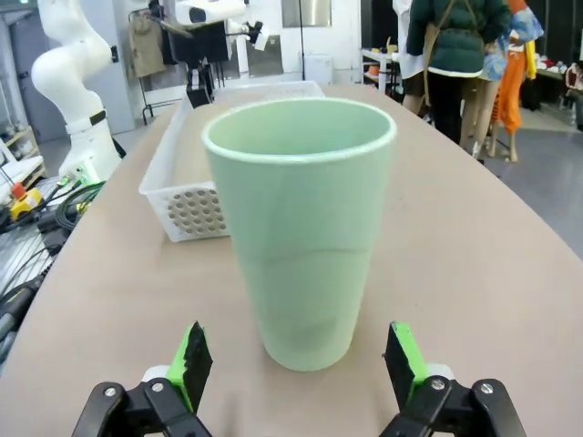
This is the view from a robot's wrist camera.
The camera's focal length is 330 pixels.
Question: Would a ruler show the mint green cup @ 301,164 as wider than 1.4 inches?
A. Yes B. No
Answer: A

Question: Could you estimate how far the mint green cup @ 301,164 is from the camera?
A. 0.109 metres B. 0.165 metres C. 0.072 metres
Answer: A

